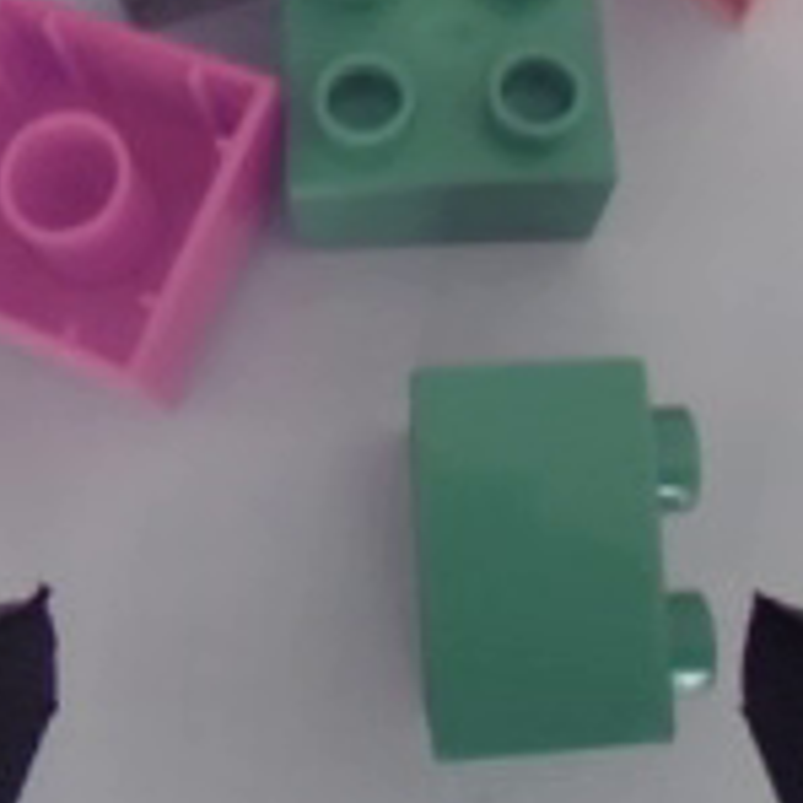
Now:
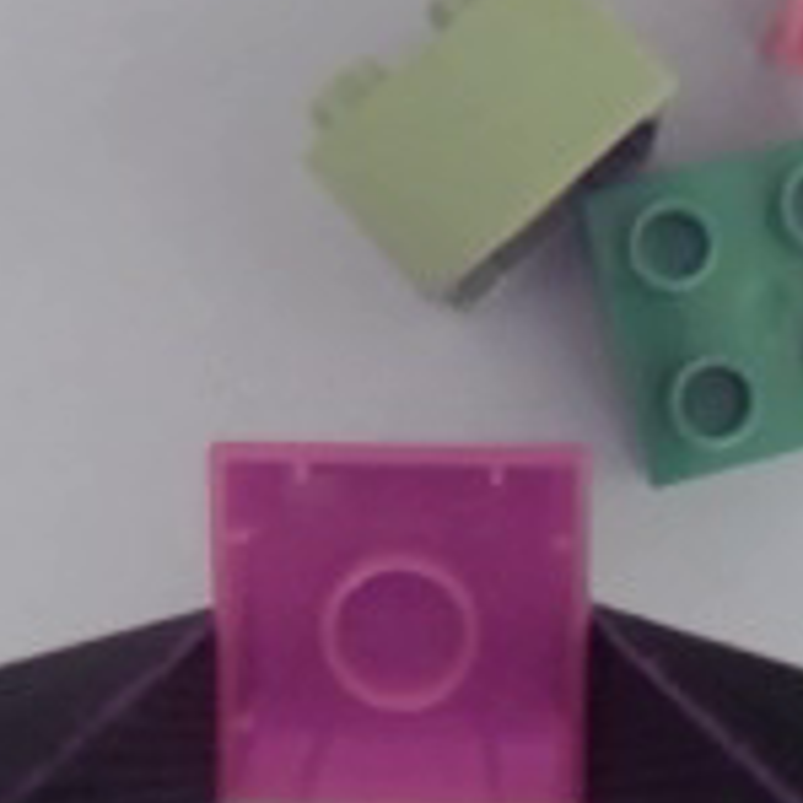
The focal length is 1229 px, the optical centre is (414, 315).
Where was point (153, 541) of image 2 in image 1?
out of view
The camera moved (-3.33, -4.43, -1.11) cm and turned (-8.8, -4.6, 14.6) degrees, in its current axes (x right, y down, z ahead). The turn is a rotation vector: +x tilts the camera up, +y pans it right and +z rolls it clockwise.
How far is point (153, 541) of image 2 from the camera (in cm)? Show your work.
Match in image 1: out of view, so can't triangulate
Depth by eye ≈ 14.5 cm
